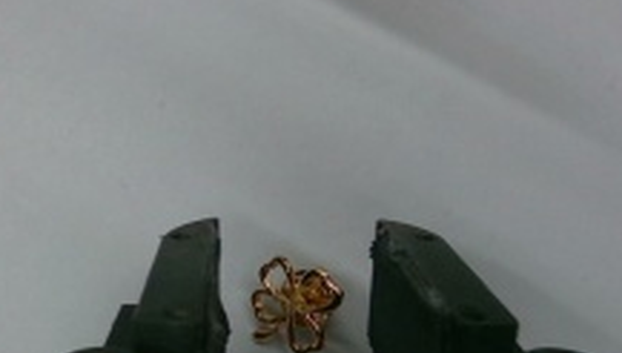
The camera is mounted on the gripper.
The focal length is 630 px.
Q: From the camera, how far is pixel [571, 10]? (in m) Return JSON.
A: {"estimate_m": 0.143}
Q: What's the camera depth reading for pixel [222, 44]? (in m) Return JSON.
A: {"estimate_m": 0.138}
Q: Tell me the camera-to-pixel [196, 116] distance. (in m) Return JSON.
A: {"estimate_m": 0.133}
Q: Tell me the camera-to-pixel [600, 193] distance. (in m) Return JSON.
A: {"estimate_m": 0.130}
